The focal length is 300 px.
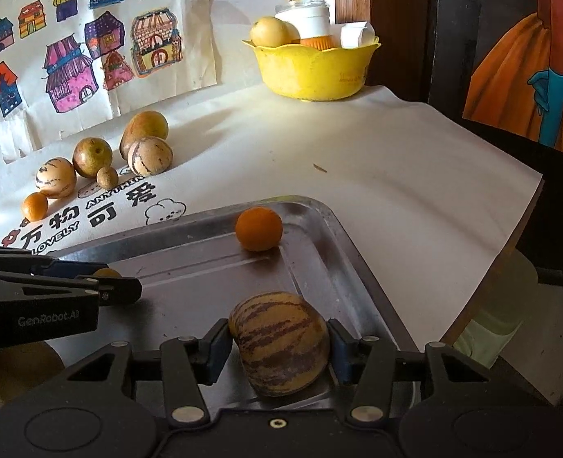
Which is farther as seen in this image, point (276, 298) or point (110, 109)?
point (110, 109)

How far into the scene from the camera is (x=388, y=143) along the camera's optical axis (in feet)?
1.141

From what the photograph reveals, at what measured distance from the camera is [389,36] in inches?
18.82

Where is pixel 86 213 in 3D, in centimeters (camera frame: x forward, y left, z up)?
(28.2, 21.0, 2.0)

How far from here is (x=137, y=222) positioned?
263 millimetres

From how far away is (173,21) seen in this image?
37.5 cm

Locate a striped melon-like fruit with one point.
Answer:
(279, 343)

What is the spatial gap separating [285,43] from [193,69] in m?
0.167

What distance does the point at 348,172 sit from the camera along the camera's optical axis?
11.84 inches

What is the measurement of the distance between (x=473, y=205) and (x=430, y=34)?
518mm

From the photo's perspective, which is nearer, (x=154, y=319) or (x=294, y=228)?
(x=154, y=319)

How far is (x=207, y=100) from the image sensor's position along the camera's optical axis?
48.9 cm

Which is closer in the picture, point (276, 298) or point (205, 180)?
point (276, 298)

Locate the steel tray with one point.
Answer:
(316,257)

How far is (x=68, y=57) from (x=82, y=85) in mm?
51

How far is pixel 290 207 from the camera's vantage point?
249 millimetres

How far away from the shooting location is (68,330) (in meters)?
0.106

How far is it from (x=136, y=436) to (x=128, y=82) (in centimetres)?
47.9

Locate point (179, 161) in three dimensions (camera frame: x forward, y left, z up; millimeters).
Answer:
(341, 119, 81)
